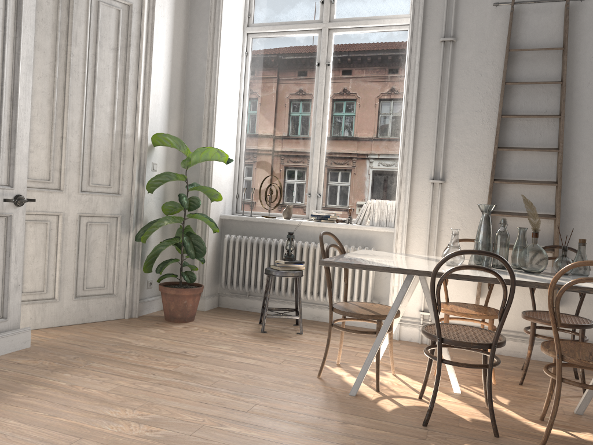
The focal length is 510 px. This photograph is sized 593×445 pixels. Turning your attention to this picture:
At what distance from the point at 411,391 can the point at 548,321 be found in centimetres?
101

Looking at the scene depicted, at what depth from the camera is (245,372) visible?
326 cm

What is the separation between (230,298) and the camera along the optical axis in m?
5.20

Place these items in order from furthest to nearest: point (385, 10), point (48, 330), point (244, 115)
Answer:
point (244, 115) > point (385, 10) > point (48, 330)

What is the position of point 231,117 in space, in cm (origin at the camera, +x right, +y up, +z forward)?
(-66, 112, 526)

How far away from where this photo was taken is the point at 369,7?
4955mm

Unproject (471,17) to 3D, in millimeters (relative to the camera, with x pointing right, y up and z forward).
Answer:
(1416, 1696, 4165)

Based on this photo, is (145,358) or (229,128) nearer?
(145,358)

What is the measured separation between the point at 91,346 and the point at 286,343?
142cm

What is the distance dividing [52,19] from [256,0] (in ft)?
7.20

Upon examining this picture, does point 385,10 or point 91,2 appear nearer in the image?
point 91,2

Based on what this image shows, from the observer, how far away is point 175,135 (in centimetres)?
497

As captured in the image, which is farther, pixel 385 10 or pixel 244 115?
pixel 244 115

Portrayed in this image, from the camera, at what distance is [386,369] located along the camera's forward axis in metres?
3.50

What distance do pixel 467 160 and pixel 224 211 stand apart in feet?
7.91

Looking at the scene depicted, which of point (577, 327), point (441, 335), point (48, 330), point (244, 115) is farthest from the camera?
point (244, 115)

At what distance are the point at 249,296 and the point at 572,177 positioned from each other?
3051mm

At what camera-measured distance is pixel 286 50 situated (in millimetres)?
5242

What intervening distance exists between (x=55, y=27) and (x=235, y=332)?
2.75 metres

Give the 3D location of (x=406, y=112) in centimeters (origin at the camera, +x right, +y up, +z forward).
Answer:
(93, 96, 434)

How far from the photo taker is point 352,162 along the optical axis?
503 centimetres

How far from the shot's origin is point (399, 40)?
486 centimetres

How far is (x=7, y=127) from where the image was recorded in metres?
3.26
